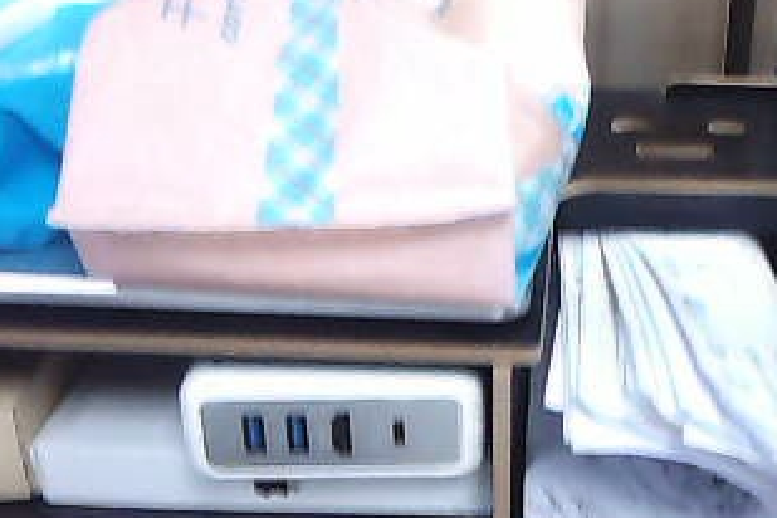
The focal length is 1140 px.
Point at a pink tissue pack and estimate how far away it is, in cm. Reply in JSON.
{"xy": [333, 111], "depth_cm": 26.7}
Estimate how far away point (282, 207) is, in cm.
25.8
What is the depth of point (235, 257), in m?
0.268
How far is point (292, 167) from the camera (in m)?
0.261
